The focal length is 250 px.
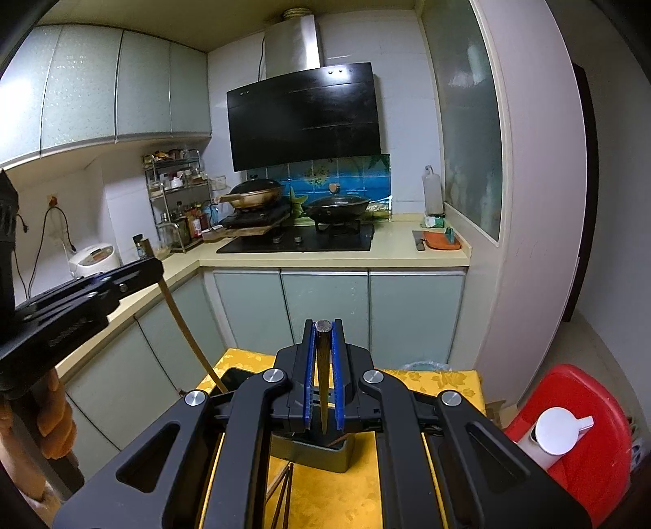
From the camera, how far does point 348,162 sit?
1.314 meters

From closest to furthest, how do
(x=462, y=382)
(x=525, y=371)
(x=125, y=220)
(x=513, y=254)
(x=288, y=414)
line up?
(x=288, y=414)
(x=462, y=382)
(x=513, y=254)
(x=525, y=371)
(x=125, y=220)

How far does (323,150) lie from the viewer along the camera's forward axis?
1.200 meters

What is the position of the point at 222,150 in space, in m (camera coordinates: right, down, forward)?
(-0.666, -0.771, 1.434)

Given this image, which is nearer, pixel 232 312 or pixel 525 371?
pixel 525 371

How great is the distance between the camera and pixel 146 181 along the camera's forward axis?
1.111 m

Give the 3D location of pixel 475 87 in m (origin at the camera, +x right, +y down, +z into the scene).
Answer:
(0.483, -0.568, 0.527)

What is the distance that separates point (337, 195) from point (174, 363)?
1075 millimetres

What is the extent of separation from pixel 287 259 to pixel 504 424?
1177mm

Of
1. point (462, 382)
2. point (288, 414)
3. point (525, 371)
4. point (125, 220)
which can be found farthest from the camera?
point (125, 220)

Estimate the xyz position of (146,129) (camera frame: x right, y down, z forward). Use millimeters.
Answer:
(-894, -694, 885)

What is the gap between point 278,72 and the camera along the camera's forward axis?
3.545 feet

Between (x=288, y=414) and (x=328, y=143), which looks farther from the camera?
(x=328, y=143)

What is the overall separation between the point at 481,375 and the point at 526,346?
0.635 feet

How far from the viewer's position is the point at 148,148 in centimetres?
105.7

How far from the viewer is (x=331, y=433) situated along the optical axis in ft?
1.053

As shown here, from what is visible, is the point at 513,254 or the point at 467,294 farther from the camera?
the point at 467,294

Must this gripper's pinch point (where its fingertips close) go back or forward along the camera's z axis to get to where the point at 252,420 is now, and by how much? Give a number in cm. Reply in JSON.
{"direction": "back", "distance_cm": 7.5}

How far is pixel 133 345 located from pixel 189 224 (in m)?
0.835

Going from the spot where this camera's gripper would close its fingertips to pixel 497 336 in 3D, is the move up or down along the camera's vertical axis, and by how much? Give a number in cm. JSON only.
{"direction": "down", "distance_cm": 18.0}

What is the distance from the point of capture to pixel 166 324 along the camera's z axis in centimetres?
90.5

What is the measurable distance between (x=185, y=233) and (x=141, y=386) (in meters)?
0.882

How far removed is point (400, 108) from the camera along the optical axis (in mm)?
1120

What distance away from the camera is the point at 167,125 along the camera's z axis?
1.021m

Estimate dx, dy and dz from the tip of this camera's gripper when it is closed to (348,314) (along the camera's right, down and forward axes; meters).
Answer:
(0.103, 0.162, 0.910)

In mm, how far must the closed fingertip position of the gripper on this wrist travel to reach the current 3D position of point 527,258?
679

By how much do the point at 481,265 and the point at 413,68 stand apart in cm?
113.7
